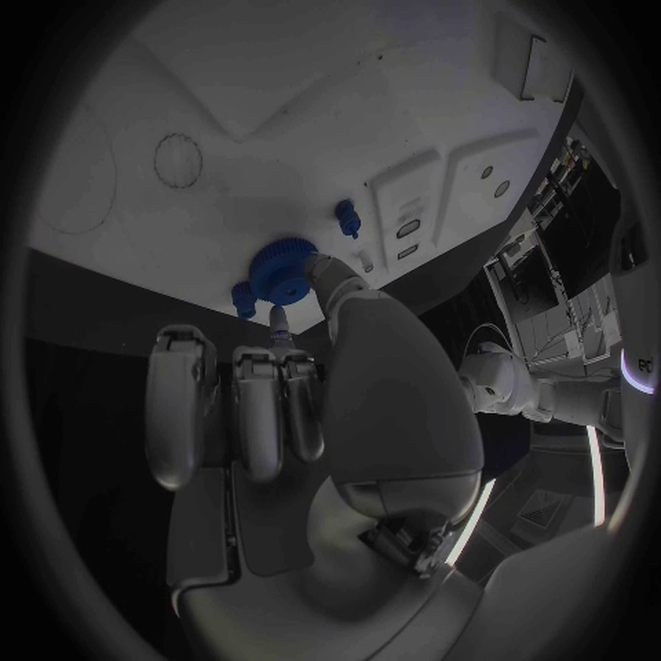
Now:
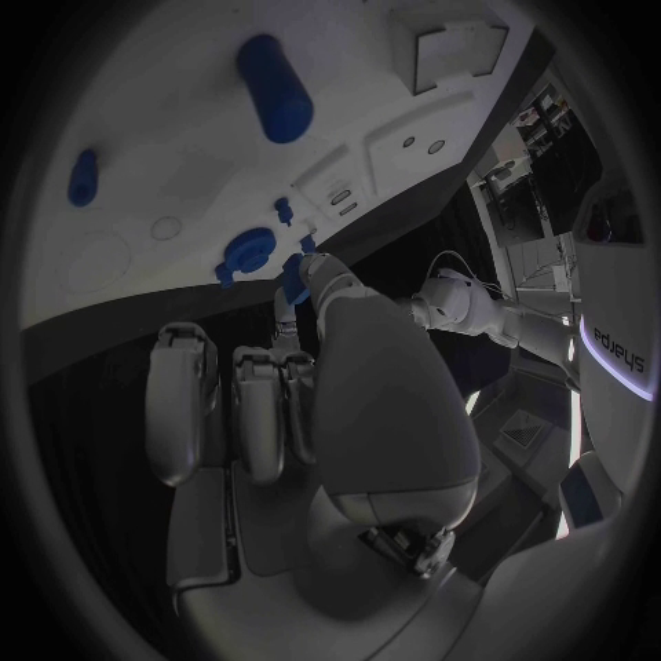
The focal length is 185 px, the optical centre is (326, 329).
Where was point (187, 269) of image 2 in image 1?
[195, 270]
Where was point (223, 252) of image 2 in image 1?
[249, 265]
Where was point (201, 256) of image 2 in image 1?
[218, 256]
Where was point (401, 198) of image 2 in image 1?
[448, 259]
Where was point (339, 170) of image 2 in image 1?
[423, 181]
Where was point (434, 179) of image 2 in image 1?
[480, 239]
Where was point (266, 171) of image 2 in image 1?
[346, 138]
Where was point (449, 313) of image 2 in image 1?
[499, 391]
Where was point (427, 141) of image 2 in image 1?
[499, 178]
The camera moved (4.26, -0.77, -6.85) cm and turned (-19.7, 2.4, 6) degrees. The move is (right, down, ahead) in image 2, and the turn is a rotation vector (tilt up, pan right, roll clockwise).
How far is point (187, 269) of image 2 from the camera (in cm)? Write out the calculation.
Match in image 1: (195, 270)
Lens distortion: too large to triangulate
Estimated depth ≈ 15.9 cm
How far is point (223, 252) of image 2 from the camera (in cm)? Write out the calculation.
Match in image 1: (249, 265)
Lens distortion: too large to triangulate
Estimated depth ≈ 17.9 cm
